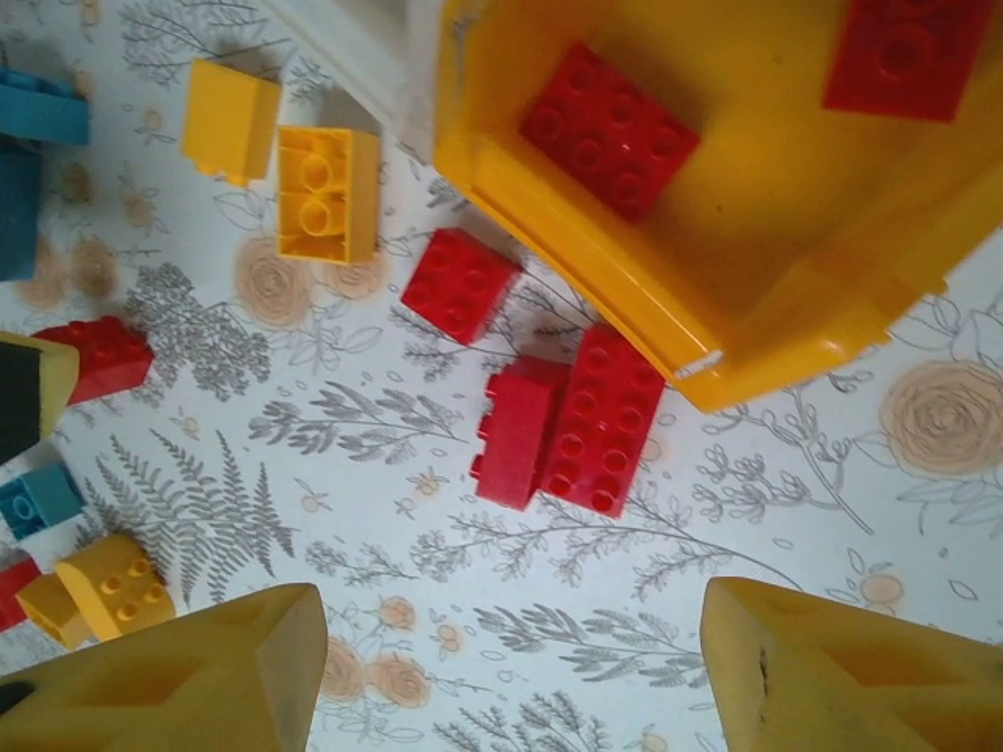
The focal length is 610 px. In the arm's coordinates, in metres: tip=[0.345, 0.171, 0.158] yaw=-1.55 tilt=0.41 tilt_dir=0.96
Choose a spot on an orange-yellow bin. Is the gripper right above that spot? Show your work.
Orange-yellow bin: at (809, 220)
Where the gripper would land: (630, 410)
Offset right in the image ≈ 0.052 m
Offset up in the image ≈ 0.062 m
Image right, in the arm's axes = (cos(yaw), sin(yaw)) = (cos(-1.55), sin(-1.55)) = (0.021, -1.000)
Image up, in the arm's axes = (-sin(yaw), cos(yaw)) = (1.000, 0.021)
Move = offset right * image right + offset up * image up = 0.052 * (0.021, -1.000) + 0.062 * (1.000, 0.021) = (0.063, -0.051) m
New position = tip + move = (0.345, 0.171) + (0.063, -0.051) = (0.408, 0.120) m
Length of the move = sqrt(0.063^2 + (-0.051)^2) = 0.081 m
Lined up (within 0.02 m)? 0.081 >= 0.02, so no
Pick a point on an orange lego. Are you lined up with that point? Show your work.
Orange lego: at (329, 165)
Where the gripper would land: (630, 410)
Offset right in the image ≈ -0.108 m
Offset up in the image ≈ 0.086 m
Image right, in the arm's axes = (cos(yaw), sin(yaw)) = (cos(-1.55), sin(-1.55)) = (0.021, -1.000)
Image up, in the arm's axes = (-sin(yaw), cos(yaw)) = (1.000, 0.021)
Move = offset right * image right + offset up * image up = -0.108 * (0.021, -1.000) + 0.086 * (1.000, 0.021) = (0.084, 0.110) m
New position = tip + move = (0.345, 0.171) + (0.084, 0.110) = (0.429, 0.281) m
Length of the move = sqrt(0.084^2 + 0.110^2) = 0.138 m
Lined up (within 0.02 m)? 0.138 >= 0.02, so no
